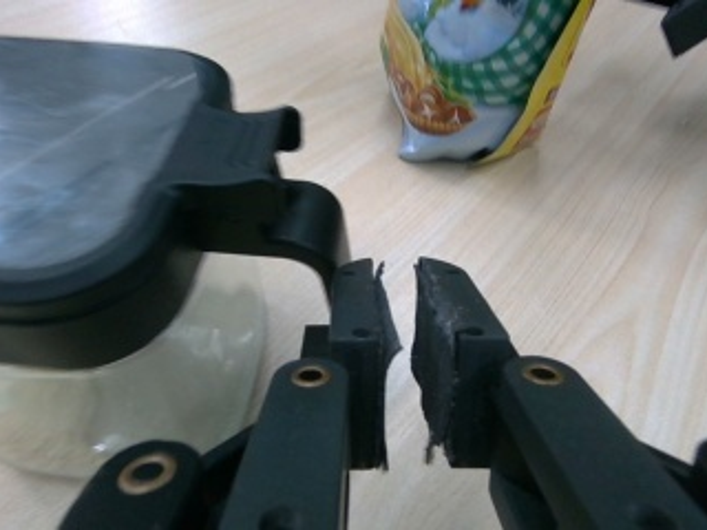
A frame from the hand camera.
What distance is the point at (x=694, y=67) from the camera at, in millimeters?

Approx. 300 millimeters

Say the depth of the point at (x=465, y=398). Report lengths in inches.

Approx. 3.1 inches

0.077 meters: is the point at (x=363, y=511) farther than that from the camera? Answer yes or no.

Yes

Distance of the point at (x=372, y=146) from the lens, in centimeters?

Approx. 23.7 centimeters

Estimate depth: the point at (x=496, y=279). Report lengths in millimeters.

Approx. 182 millimeters

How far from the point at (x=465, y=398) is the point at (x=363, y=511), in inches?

Approx. 2.7 inches

